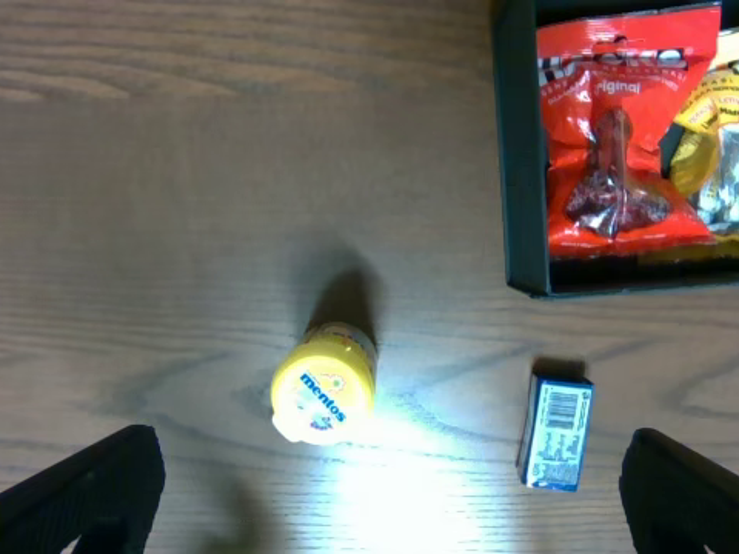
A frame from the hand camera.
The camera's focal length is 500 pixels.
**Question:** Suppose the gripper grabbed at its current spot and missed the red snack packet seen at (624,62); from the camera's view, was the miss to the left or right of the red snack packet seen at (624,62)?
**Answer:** left

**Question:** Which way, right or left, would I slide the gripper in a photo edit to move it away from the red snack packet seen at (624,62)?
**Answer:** left

